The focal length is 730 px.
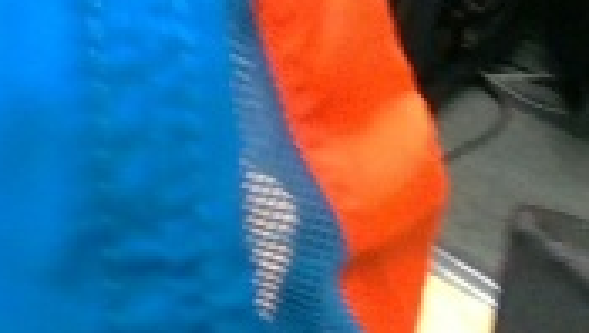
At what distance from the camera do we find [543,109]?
2.087 metres

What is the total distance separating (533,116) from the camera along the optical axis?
6.761 ft

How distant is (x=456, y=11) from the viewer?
78.11 inches

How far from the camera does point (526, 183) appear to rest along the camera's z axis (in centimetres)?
180.7

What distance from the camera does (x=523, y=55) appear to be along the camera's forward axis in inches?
90.82

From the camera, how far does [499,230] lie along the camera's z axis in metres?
1.660

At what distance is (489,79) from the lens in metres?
2.193

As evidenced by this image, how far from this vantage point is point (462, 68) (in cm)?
210.3

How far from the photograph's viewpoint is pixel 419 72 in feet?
6.190
